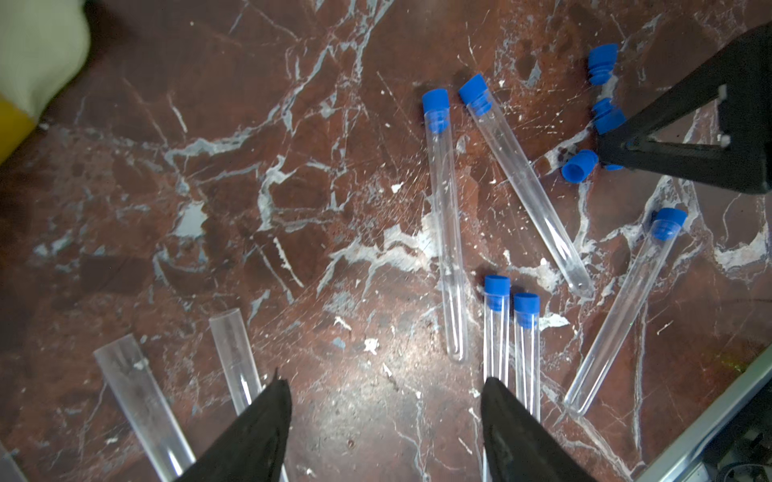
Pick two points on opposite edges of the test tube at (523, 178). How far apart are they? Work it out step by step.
True span ≈ 16.3 cm
Opposite edges: (468, 81), (591, 297)
Span in the image = √((591 - 468)² + (297 - 81)²) = 249 px
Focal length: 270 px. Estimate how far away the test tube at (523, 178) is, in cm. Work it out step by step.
Depth = focal length × true span / span in the image = 270 × 16.3 / 249 = 17.7 cm
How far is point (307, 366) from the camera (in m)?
0.166
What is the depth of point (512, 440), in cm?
7.0
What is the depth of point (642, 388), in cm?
21.6
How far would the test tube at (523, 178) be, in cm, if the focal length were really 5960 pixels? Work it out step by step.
Depth = focal length × true span / span in the image = 5960 × 16.3 / 249 = 390.2 cm
